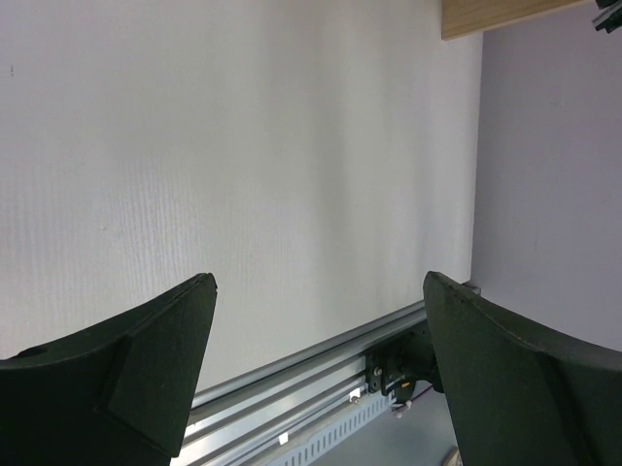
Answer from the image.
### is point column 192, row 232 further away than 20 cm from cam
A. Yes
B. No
A

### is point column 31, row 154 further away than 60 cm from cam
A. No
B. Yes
A

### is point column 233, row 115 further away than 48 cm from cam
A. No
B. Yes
A

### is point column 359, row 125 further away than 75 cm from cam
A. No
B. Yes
A

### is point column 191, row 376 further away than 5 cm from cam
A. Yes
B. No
A

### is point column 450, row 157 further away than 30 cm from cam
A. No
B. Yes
B

